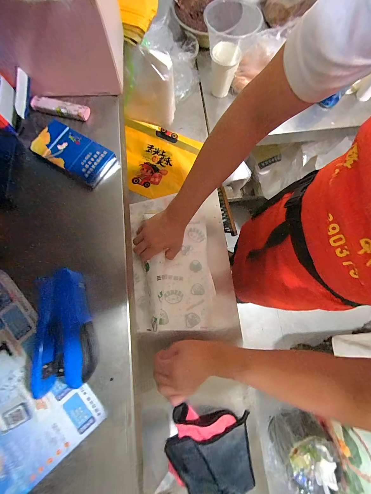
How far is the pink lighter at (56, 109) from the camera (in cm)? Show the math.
Edge pixels: (30, 101), (89, 115)
Real size ≈ 8.6 cm
Size in pixels = √((89 − 30)² + (115 − 101)²) = 61 px
Focal length ≈ 210 px
Distance = focal length × real size ÷ size in pixels = 210 × 8.6 ÷ 61 = 29.6 cm
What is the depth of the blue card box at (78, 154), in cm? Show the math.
Edge pixels: (40, 132), (108, 172)
Real size ≈ 10.6 cm
Size in pixels = √((108 − 40)² + (172 − 132)²) = 79 px
Distance = focal length × real size ÷ size in pixels = 210 × 10.6 ÷ 79 = 28.2 cm
